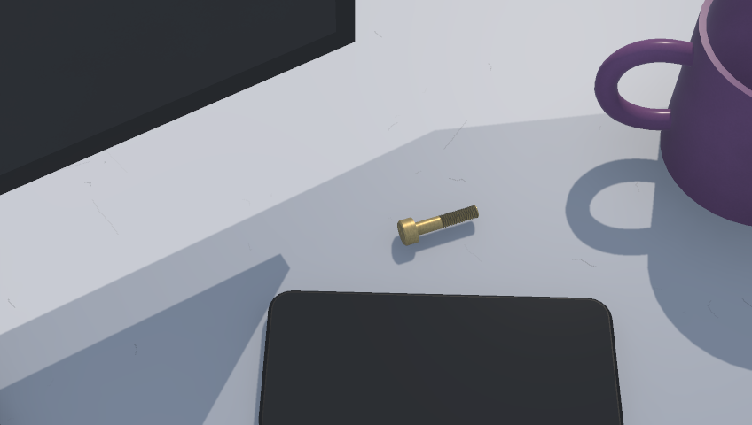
Estimate depth: the bolt @ [433, 224]. Answer in millimetres. Just the number. 500
how far is it the bolt @ [433, 224] to the mug @ [698, 106]
Answer in millimetres. Just the number. 121
The mug @ [698, 106]: more than 300 mm from the lens or not? yes
Along the viewing direction, how far away is the spot at [72, 168]? Answer in millimetres. Just the number. 525
Estimate how far from the lens the spot at [172, 173] is. Answer in millimetres. Just the number. 524
